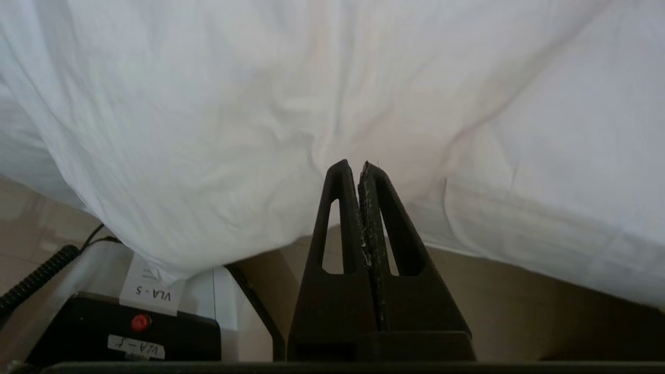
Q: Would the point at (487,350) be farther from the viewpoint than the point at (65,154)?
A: Yes
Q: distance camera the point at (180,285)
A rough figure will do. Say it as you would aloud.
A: Sixty centimetres
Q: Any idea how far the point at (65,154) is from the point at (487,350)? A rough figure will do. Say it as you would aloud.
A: Ninety-seven centimetres
